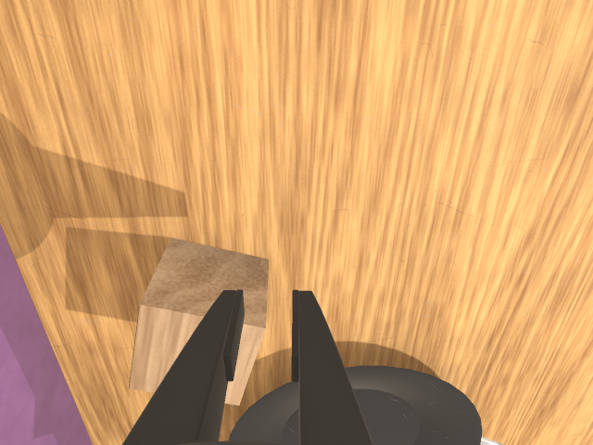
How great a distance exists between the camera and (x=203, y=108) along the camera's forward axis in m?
0.173

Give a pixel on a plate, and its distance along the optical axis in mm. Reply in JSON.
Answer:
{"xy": [384, 407], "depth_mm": 274}

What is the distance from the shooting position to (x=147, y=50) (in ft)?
0.528

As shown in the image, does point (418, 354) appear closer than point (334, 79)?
No

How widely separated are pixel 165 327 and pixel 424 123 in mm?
150

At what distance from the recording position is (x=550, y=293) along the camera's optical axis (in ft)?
0.771

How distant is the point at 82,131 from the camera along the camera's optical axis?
0.578ft

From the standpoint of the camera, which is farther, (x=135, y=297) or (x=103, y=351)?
(x=103, y=351)

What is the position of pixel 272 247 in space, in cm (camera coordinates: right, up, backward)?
(-1.3, -1.4, -21.1)

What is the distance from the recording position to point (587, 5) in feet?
0.521

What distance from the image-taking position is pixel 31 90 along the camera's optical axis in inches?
6.57

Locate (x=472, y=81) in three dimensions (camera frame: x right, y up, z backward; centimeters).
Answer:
(7.9, 6.4, -17.2)

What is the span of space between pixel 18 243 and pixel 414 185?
0.695 ft

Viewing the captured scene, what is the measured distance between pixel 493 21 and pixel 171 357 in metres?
0.202

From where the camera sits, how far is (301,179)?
0.630 ft

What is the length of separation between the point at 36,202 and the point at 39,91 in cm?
5.7

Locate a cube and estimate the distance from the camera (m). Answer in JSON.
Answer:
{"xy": [187, 303], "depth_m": 0.167}

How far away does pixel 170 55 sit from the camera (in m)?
0.162

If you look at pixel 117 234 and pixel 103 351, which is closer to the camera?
pixel 117 234
